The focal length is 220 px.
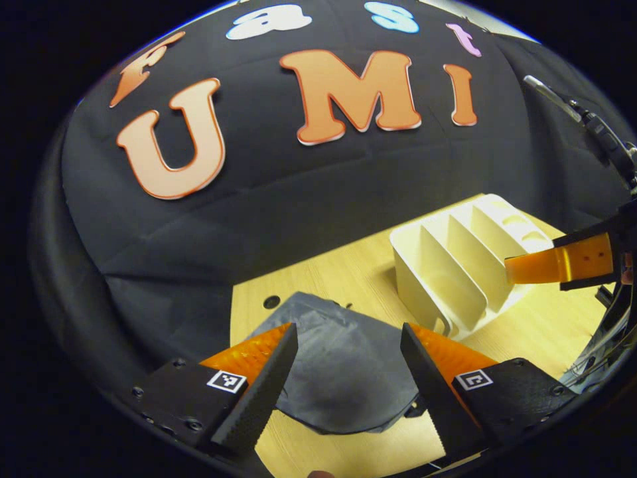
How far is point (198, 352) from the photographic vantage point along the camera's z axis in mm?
641

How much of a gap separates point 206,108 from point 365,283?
0.68m

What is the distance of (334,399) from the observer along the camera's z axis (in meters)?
0.27

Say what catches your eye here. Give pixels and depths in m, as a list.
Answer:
- bookshelf (458, 271): 0.323 m
- wooden tabletop (332, 271): 0.661 m

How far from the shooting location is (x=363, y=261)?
2.157 feet

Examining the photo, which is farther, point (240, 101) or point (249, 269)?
point (249, 269)

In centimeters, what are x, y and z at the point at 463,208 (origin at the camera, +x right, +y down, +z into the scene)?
(35.6, -9.1, 43.2)

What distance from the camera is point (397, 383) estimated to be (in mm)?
260

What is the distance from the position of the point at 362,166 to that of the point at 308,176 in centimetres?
15.8

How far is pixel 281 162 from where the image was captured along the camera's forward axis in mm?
486

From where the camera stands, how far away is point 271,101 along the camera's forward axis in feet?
1.25

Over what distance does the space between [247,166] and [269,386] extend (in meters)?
0.50

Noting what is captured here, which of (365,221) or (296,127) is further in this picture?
(365,221)

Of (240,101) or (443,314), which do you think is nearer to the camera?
(443,314)

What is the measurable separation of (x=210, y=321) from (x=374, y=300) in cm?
64.9

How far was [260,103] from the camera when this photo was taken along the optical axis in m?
0.38

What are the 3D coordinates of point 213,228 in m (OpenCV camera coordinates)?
(-0.298, -0.036, 0.550)

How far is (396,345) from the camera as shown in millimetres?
332
